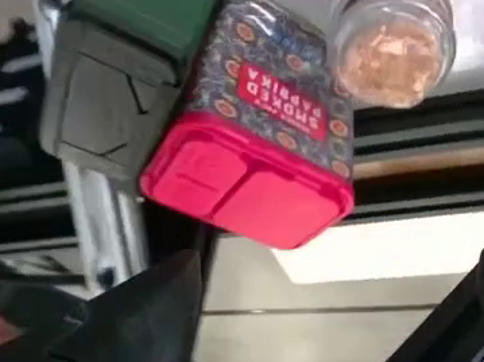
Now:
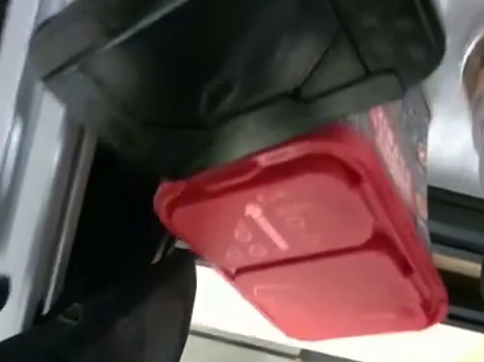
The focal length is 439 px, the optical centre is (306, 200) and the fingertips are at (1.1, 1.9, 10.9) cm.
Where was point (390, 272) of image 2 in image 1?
[278, 181]
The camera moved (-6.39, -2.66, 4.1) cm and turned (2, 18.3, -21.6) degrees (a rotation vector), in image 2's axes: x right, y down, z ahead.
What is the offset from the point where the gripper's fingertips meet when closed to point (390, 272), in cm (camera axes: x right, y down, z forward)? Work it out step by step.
In image 1: (278, 181)
Lens distortion: small
Corrected for the turn = (278, 181) rotated by (-2, -18.3, 21.6) degrees = (140, 158)
Disparity in x = 140 - 390 = -250 px
Pixels from centre = 140 - 306 = -166 px
Depth = (focal length × move right - pixels from centre × move ahead) / disparity = (439 × (-6.39) - (-166) × 4.1) / (-250) = (-2805.21 - (-680.6)) / (-250) = -2124.61 / (-250) = 8.5 cm
Right of the camera = (x - centre x) × depth / focal length = (390 - 306) × 8.5 / 439 = 1.6 cm
Down from the camera = (y - centre y) × depth / focal length = (272 - 200) × 8.5 / 439 = 1.4 cm
From the fingertips = (right, down, depth) - fingertips = (1.6, 1.4, 8.5) - (1.1, 1.9, 10.9) = (0.5, -0.5, -2.4) cm
Between the fingers? maybe
